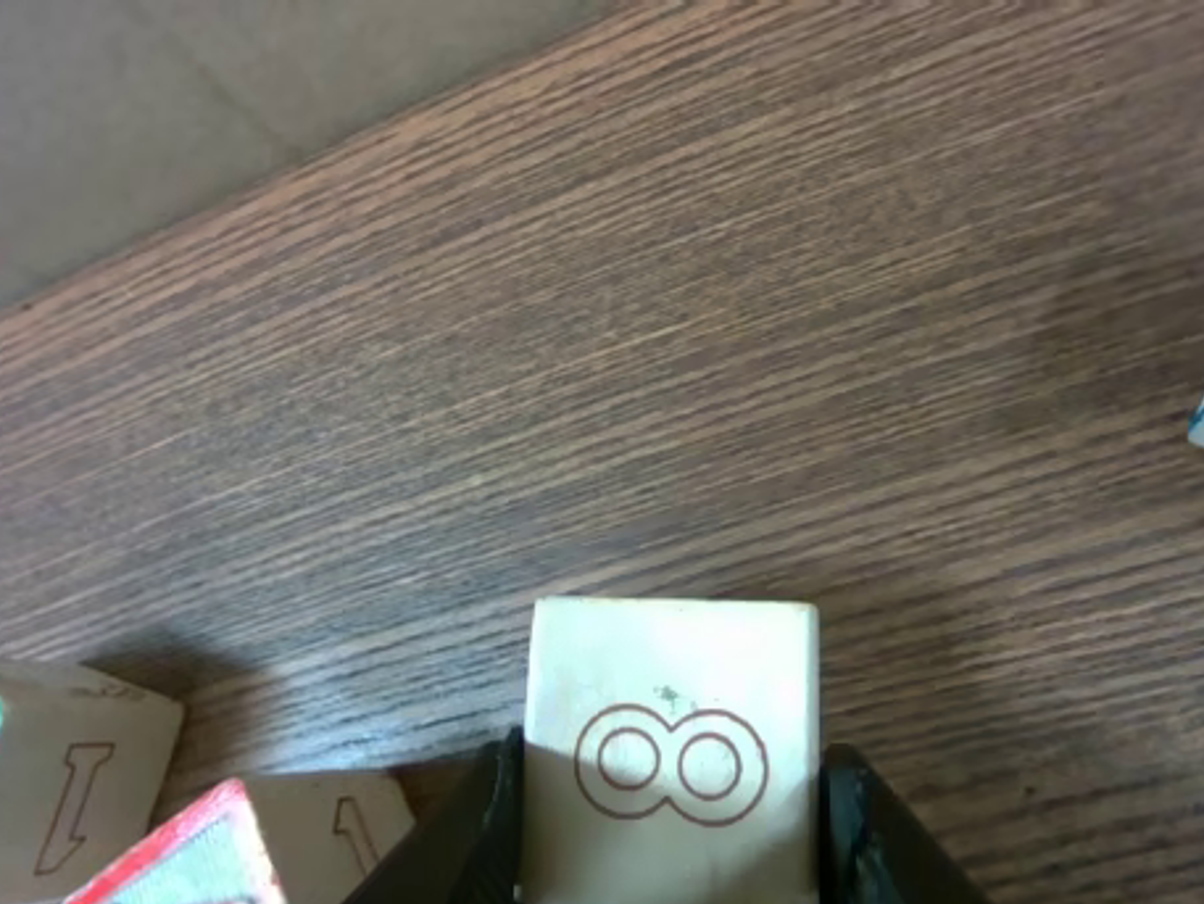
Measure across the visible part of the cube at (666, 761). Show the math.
True size ≈ 3.0 cm
Endpoints: (524, 758), (817, 766)
Apparent size = √((817 − 524)² + (766 − 758)²) = 293 px
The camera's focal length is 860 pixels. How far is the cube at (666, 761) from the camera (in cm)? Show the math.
Distance from the camera = focal length × true size ÷ apparent size = 860 × 3.0 ÷ 293 = 8.8 cm
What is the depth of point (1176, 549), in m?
0.107
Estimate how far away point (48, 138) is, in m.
0.153
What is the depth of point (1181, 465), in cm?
10.9
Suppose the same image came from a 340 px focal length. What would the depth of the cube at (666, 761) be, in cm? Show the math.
Distance from the camera = focal length × true size ÷ apparent size = 340 × 3.0 ÷ 293 = 3.5 cm
